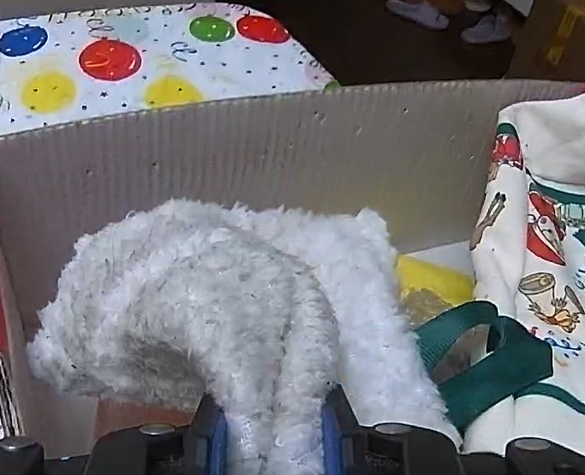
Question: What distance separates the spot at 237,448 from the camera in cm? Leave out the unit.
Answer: 11.3

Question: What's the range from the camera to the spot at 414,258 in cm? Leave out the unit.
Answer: 31.6

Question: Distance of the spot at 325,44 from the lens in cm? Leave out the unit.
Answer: 188.3

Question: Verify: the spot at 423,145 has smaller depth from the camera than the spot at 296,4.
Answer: Yes.

